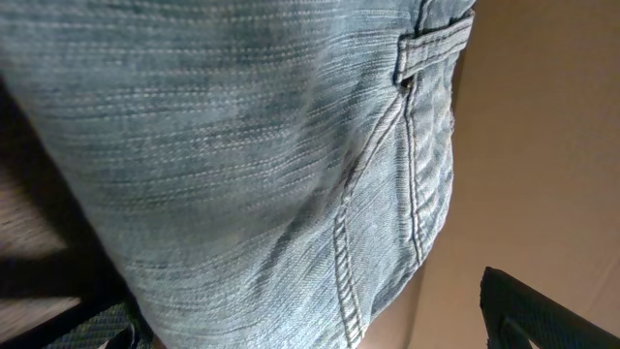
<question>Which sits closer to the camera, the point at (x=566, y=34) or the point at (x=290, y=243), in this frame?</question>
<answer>The point at (x=290, y=243)</answer>
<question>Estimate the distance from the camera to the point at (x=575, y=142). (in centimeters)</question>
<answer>About 30.0 centimeters</answer>
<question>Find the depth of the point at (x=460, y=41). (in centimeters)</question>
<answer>About 11.5 centimeters</answer>
